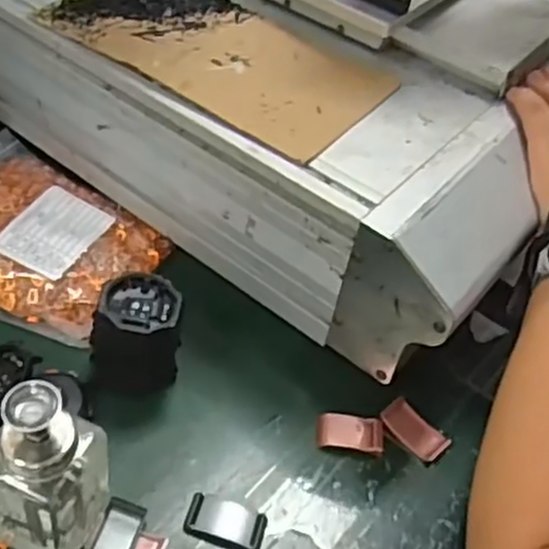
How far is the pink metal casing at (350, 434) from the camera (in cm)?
48.4
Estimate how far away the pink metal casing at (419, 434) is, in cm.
48.8
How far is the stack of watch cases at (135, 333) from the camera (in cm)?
48.3
